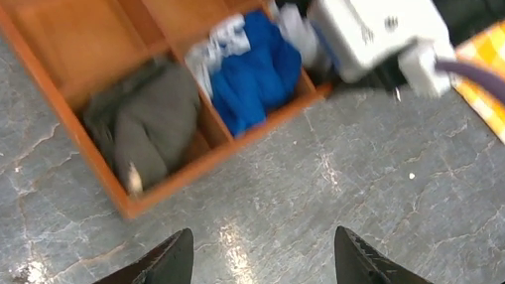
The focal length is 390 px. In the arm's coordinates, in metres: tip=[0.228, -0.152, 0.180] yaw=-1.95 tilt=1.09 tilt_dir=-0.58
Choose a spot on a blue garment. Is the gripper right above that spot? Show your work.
Blue garment: pixel (254, 81)
Spot straight below the gripper: (185, 247)
Offset right in the image ≈ 0.036 m
Offset up in the image ≈ 0.120 m
Image right, in the arm's axes = (cos(yaw), sin(yaw)) = (cos(-1.95), sin(-1.95)) = (-0.370, -0.929)
Image up, in the arm's axes = (-sin(yaw), cos(yaw)) = (0.929, -0.370)
Move = offset right × image right + offset up × image up = 0.036 × (-0.370, -0.929) + 0.120 × (0.929, -0.370) = (0.098, -0.078) m
Goal = tip + move = (0.228, -0.152) + (0.098, -0.078) = (0.326, -0.230) m
Distance to move = √(0.098² + (-0.078)²) = 0.125 m
Lined up (within 0.02 m)? 0.125 ≥ 0.02, so no
